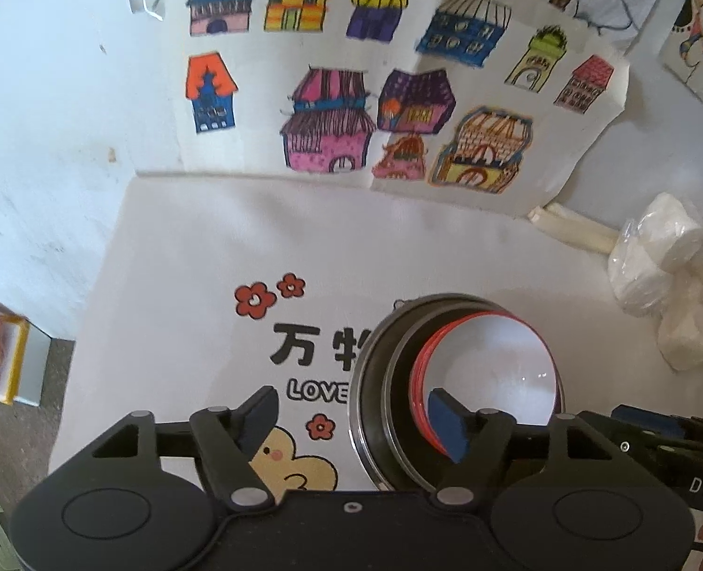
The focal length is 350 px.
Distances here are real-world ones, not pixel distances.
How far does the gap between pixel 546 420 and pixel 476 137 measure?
0.234m

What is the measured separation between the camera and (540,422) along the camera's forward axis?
171 millimetres

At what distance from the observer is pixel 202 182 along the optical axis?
0.305 metres

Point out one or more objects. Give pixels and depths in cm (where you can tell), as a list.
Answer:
- white printed tablecloth [199,279]: 26.0 cm
- bright white wall [58,129]

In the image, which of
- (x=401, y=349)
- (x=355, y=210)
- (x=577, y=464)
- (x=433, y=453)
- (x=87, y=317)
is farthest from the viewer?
(x=355, y=210)

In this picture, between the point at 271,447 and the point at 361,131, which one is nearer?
the point at 271,447

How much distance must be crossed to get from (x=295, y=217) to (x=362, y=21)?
0.573ft

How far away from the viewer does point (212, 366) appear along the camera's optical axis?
0.230 meters

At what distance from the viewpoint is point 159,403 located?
0.687 feet

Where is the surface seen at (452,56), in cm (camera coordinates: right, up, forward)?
(7.3, 17.0, 21.0)

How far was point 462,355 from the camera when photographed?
7.27 inches

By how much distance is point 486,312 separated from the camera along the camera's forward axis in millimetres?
193

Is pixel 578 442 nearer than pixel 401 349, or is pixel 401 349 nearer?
pixel 578 442

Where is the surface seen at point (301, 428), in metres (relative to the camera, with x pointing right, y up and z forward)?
(-0.034, -0.095, 0.219)

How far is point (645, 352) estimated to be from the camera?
0.971 ft

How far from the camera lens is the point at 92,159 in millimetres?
272

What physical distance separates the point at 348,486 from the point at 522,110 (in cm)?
32.1

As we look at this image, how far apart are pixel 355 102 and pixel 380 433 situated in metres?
0.239
